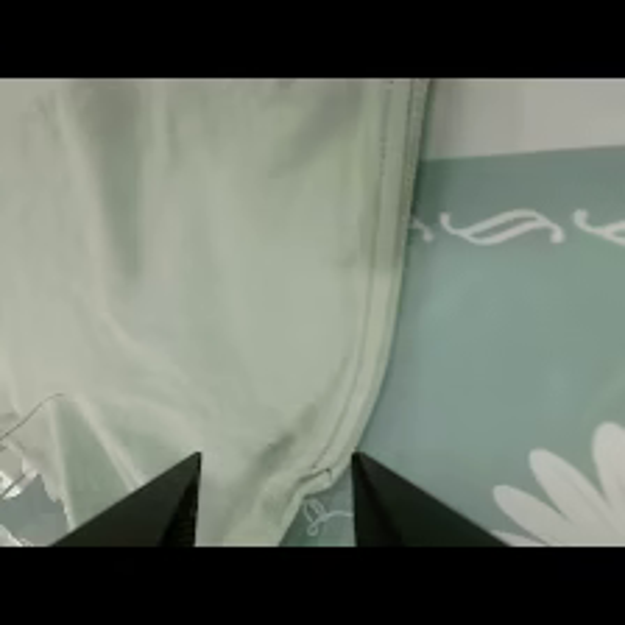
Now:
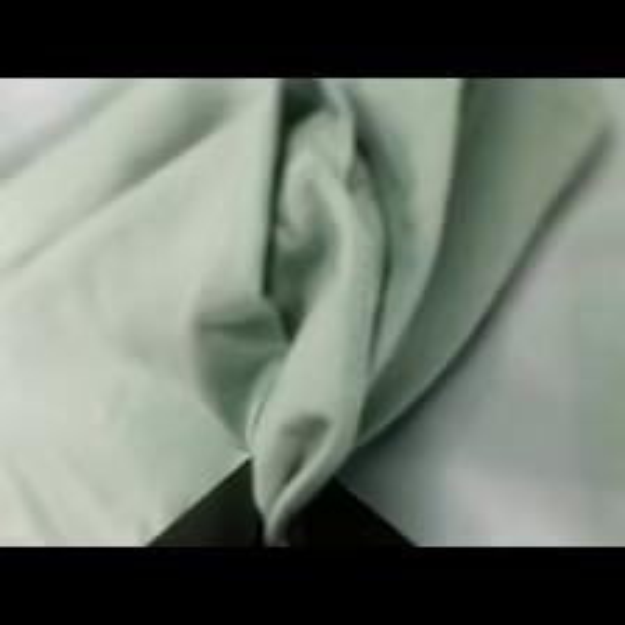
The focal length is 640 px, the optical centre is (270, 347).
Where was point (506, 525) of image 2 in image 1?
out of view
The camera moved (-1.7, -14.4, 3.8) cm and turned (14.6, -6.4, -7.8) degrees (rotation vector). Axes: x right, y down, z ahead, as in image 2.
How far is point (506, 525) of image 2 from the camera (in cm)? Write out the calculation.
In image 1: out of view, so can't triangulate
Estimated depth ≈ 15.1 cm
